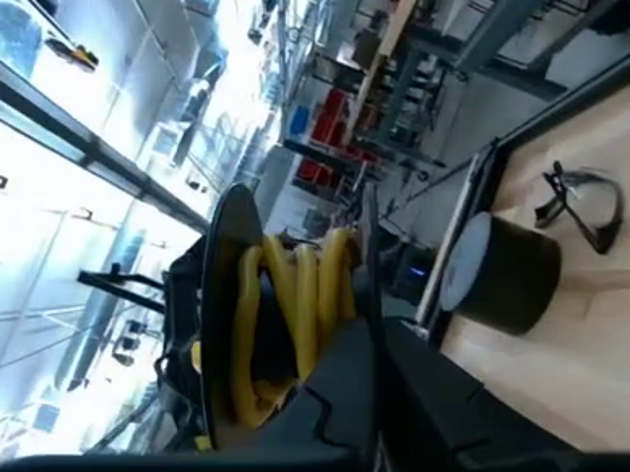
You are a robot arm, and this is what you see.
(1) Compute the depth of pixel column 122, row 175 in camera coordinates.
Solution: 407.4 centimetres
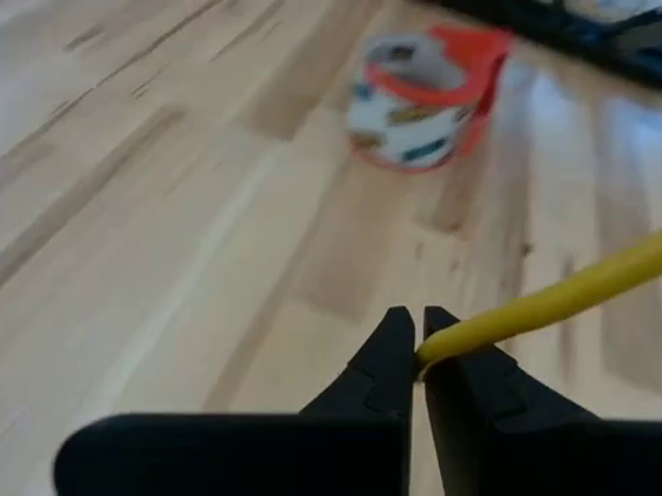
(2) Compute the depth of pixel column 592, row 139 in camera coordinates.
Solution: 36.9 centimetres
